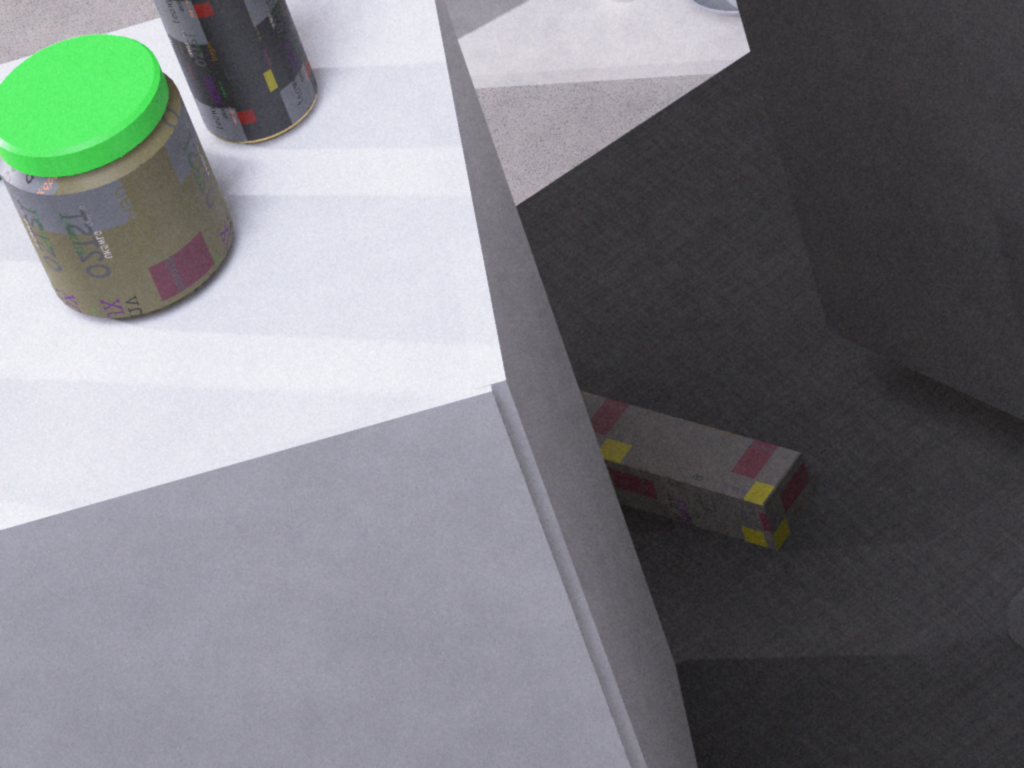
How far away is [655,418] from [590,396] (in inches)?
1.84

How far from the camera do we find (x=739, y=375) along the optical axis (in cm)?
228.0

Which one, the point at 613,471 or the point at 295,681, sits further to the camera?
the point at 613,471

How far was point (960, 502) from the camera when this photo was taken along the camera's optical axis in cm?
216.3

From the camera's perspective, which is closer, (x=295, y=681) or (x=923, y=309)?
(x=295, y=681)

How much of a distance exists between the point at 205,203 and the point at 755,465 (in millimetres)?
608

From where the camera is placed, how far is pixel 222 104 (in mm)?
1694

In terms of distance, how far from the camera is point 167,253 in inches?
64.00

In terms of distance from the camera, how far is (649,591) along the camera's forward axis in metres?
2.089

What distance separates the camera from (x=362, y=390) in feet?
5.186

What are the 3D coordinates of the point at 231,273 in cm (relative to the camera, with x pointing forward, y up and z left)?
(165.4, 4.7, 11.9)

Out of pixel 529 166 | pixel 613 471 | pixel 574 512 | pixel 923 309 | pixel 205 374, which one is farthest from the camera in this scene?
pixel 529 166

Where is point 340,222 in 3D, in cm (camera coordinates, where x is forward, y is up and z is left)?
(165.9, 6.9, 7.3)

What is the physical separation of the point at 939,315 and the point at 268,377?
1.871 ft

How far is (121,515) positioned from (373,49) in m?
0.274

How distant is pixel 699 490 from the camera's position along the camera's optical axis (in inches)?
85.54

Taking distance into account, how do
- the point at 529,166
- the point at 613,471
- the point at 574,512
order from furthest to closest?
1. the point at 529,166
2. the point at 613,471
3. the point at 574,512

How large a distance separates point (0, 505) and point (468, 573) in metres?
0.196

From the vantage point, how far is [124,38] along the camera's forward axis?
1626 mm

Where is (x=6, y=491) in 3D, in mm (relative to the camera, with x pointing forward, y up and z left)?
(1593, -44, 206)

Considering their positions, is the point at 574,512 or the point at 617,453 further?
the point at 617,453

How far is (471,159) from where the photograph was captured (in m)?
1.706

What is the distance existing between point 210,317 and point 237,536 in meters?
0.100
